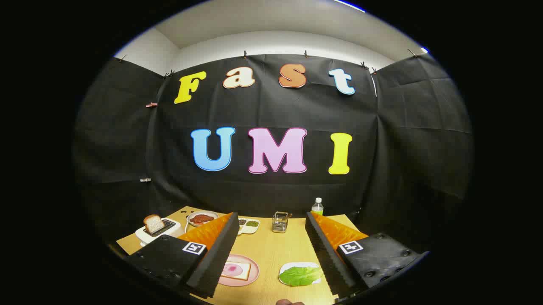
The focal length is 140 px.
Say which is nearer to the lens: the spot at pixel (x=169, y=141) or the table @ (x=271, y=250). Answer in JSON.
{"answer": "table @ (x=271, y=250)"}

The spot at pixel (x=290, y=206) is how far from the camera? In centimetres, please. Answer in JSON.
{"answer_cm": 85.2}

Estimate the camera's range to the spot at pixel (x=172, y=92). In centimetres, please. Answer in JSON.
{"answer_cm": 83.6}

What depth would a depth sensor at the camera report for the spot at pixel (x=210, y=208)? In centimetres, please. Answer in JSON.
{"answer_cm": 87.4}

